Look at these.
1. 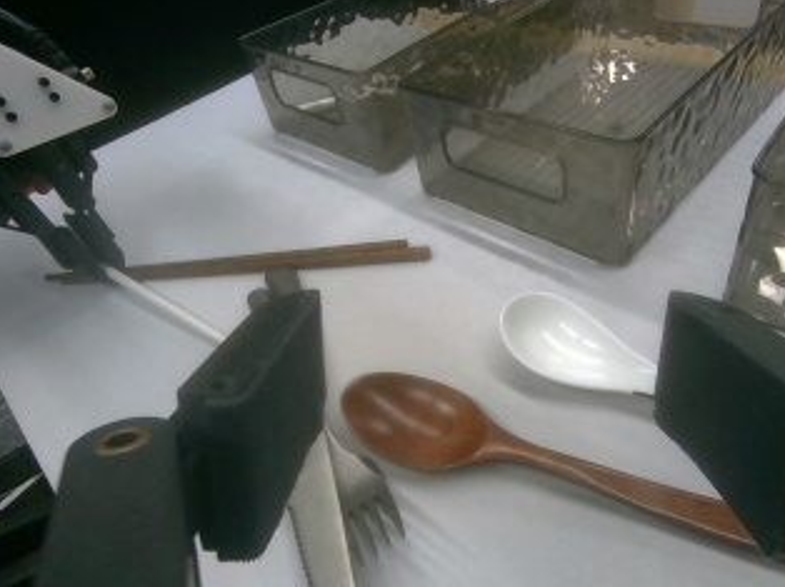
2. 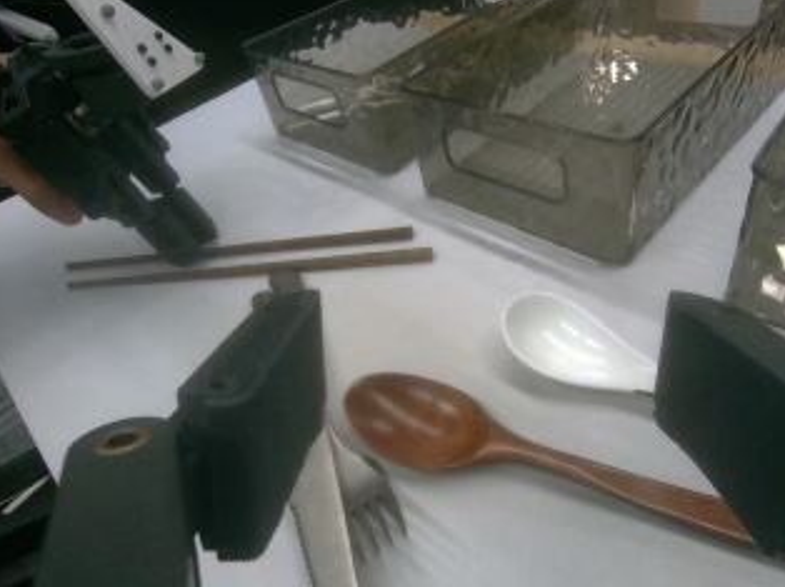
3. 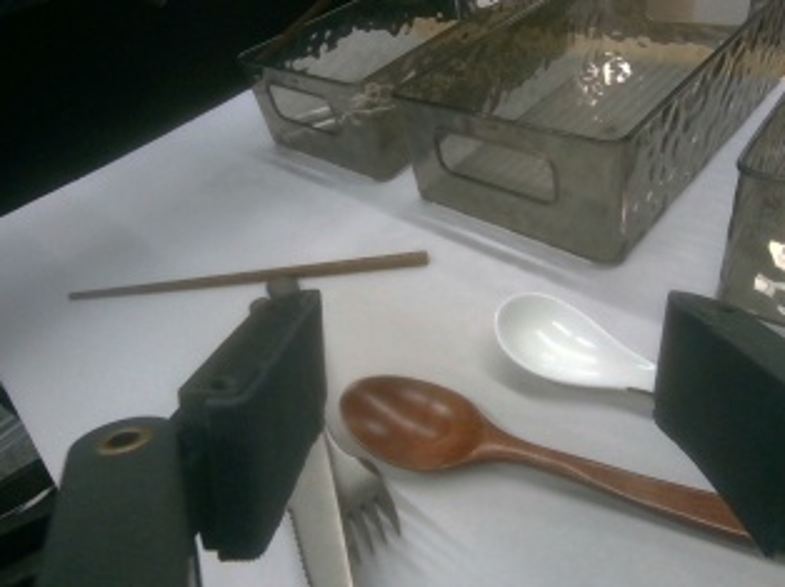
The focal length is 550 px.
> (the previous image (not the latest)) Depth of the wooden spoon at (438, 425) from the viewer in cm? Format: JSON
{"answer_cm": 22.0}
